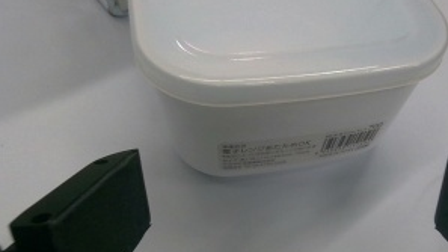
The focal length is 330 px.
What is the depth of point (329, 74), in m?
0.103
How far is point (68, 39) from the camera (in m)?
0.191
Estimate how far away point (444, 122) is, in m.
0.184
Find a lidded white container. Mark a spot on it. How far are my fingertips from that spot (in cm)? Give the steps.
Where the fingertips would meet: at (299, 179), depth ≈ 11.2 cm
Lidded white container: at (290, 76), depth ≈ 10.1 cm
Ahead = object depth − fingertip depth = 10.1 − 11.2 = -1.1 cm
Right of the fingertips ≈ -0.4 cm
Down from the fingertips ≈ -3.2 cm
Distance = √(ahead² + right² + down²) = √((-1.1)² + (-0.4)² + (-3.2)²) = 3.4 cm
